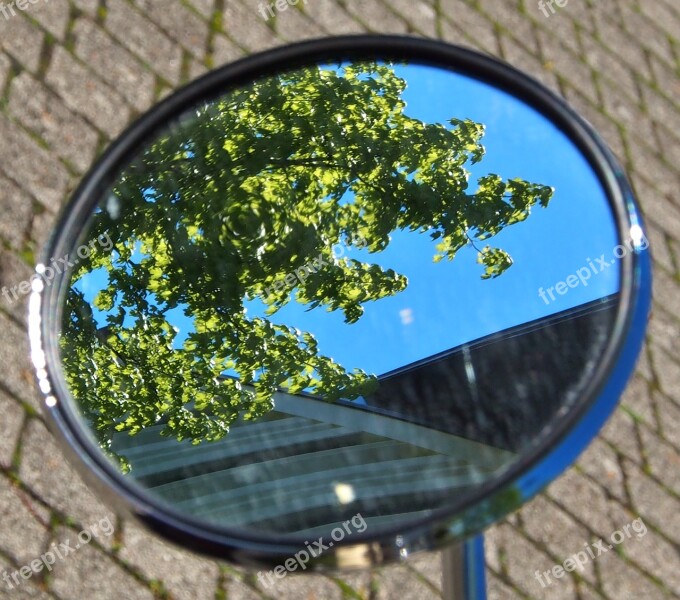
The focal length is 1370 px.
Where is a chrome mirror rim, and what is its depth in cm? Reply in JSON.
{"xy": [439, 520], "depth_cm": 22.2}
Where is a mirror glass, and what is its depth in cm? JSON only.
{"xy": [340, 297], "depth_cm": 26.1}
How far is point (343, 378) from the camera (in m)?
0.255
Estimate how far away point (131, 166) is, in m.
0.273
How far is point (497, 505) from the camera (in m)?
0.223
